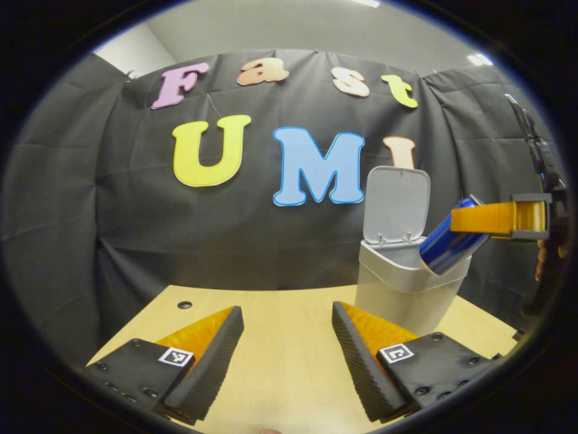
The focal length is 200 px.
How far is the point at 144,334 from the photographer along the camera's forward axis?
34.9 cm

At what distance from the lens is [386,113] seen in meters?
0.61

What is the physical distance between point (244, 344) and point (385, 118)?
3.310 feet

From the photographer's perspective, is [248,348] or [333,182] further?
[333,182]

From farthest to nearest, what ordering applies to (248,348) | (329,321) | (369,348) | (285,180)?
(285,180) → (329,321) → (248,348) → (369,348)

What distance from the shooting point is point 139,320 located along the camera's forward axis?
410 mm

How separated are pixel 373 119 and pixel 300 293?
82.6 centimetres

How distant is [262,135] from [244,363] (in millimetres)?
766

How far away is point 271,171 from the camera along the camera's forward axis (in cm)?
62.8

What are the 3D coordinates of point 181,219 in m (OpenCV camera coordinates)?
(-0.396, 0.009, 0.632)

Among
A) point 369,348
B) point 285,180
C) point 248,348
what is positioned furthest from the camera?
point 285,180

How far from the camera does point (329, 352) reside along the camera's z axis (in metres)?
0.37

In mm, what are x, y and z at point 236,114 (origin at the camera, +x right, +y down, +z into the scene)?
(-182, -415, 574)

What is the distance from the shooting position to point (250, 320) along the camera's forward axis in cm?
51.9

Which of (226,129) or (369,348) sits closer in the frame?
(369,348)

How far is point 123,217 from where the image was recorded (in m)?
0.60

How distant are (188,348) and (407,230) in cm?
46.3

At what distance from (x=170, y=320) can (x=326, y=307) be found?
542 mm

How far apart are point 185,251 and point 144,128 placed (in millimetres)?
615

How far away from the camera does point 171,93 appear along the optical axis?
0.53 m

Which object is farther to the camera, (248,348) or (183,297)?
(183,297)

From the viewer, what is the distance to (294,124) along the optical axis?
0.60 meters

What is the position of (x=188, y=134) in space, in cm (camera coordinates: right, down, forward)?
(-36.1, -34.7, 57.3)
